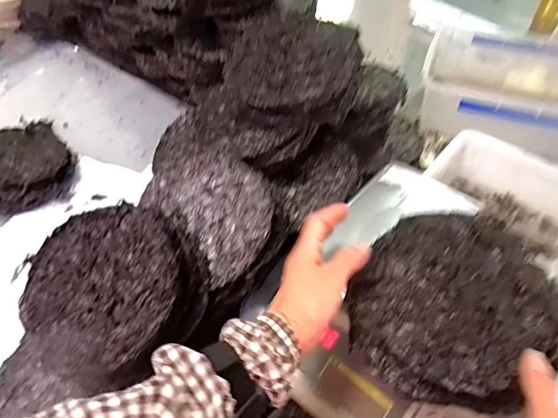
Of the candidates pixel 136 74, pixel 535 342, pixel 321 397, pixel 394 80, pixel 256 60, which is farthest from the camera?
pixel 136 74

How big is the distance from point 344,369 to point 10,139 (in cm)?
86.2

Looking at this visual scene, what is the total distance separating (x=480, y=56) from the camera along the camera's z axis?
1.130 meters

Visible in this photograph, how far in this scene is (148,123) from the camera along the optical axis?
109.6 centimetres

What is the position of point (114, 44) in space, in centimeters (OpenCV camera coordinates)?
(-43.4, -43.3, 114.9)

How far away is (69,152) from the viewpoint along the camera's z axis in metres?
0.993

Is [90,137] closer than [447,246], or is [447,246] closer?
[447,246]

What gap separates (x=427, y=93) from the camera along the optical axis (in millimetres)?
1020

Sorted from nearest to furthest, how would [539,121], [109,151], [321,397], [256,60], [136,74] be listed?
[321,397] < [256,60] < [539,121] < [109,151] < [136,74]

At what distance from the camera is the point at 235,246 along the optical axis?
0.573 metres

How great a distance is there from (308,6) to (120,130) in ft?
1.854

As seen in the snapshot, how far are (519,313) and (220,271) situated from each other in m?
0.351

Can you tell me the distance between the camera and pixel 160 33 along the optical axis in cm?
94.7

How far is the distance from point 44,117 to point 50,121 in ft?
0.088

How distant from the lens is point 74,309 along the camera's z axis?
1.686ft

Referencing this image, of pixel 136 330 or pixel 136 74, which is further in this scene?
pixel 136 74

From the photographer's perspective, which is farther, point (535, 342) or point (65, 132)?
point (65, 132)

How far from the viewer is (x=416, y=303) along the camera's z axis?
404 mm

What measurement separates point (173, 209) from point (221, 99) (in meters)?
0.246

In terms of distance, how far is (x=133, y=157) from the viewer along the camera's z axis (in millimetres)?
1024

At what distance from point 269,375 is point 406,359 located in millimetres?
123

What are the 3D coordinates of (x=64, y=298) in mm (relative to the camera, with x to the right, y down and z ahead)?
(-258, 108, 526)

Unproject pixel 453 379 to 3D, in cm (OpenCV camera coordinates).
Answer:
(14.3, 14.0, 34.5)
